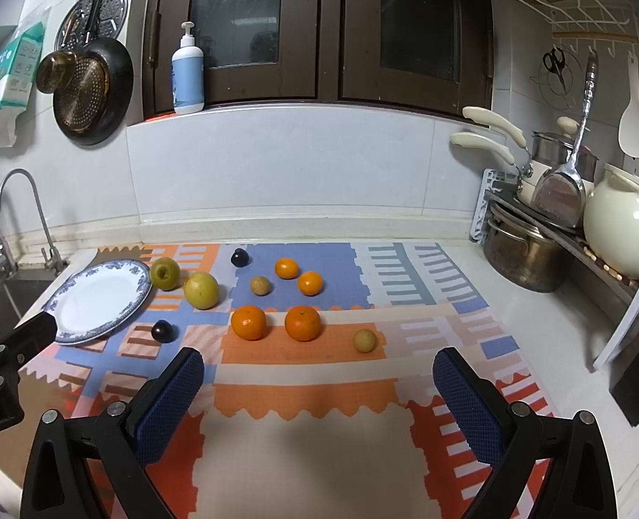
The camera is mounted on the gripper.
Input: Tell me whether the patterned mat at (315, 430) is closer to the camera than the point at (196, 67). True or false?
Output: True
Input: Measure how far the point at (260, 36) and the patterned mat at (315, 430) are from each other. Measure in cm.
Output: 62.3
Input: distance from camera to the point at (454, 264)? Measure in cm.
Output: 44.7
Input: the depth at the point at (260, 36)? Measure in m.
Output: 0.404
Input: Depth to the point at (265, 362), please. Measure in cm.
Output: 27.4
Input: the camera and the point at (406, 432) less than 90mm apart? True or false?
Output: False
